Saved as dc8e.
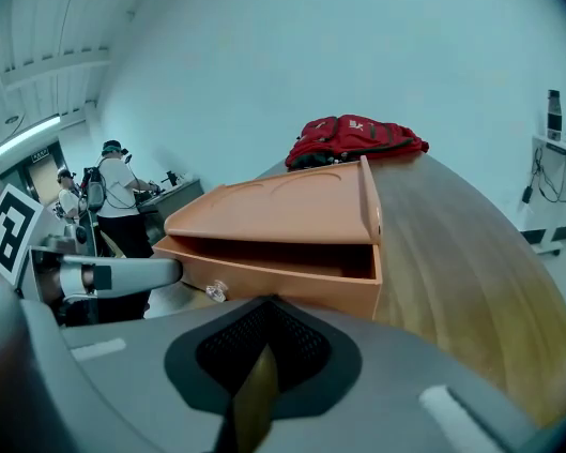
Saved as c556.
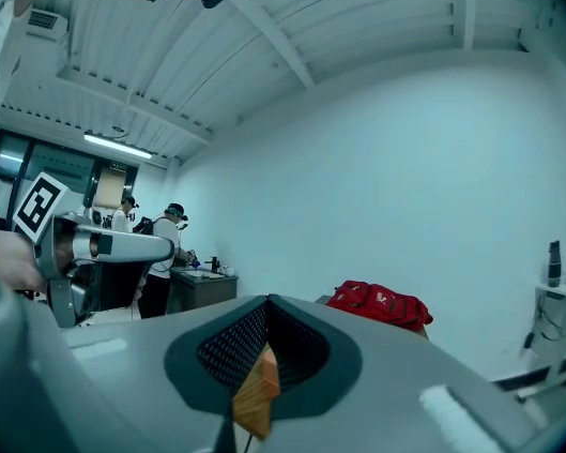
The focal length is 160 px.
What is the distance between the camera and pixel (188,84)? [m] 1.312
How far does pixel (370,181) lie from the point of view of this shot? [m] 1.002
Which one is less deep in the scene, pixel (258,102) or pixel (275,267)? pixel (275,267)
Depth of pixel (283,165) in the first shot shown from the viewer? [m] 0.698
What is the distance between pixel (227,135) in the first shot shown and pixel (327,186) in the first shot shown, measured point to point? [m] 1.070
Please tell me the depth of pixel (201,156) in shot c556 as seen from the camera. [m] 2.367
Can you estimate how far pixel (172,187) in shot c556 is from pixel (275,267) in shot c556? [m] 2.933
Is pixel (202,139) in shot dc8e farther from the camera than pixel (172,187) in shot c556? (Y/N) N
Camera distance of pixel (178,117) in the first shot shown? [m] 0.976
